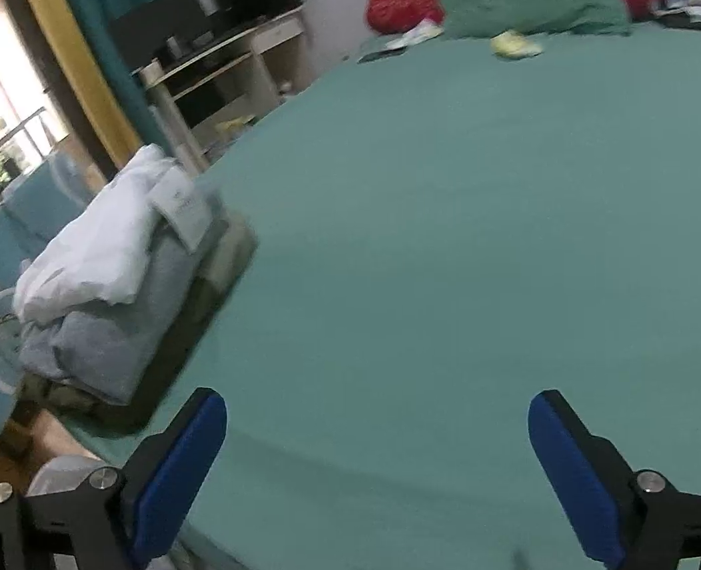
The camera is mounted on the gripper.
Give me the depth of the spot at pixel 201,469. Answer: approximately 9 cm
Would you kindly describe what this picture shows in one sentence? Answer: A gripper with two black and blue fingers is held over a large green cloth-covered surface that looks like a bed, with a stack of folded fabric items at its left edge and a desk in the background.
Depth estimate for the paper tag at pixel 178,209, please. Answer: approximately 43 cm
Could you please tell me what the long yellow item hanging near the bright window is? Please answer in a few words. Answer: A yellow curtain
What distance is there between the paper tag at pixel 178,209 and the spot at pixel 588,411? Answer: approximately 44 cm
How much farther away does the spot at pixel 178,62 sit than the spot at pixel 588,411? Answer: approximately 121 cm
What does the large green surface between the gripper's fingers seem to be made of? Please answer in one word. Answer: Fabric
